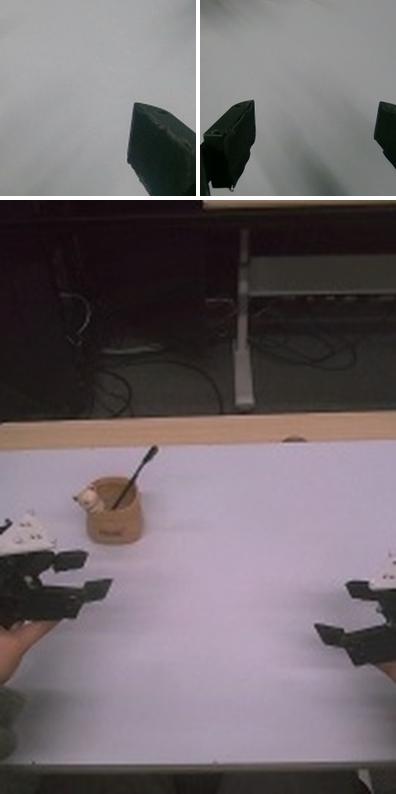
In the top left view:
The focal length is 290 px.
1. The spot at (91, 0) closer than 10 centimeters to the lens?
No
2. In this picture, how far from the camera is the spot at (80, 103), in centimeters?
About 24.3 centimeters
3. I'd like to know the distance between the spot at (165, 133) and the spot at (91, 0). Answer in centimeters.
About 26.9 centimeters
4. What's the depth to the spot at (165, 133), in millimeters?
About 87 millimeters
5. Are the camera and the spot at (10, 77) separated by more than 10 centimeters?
Yes
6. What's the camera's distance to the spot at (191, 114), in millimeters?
About 261 millimeters
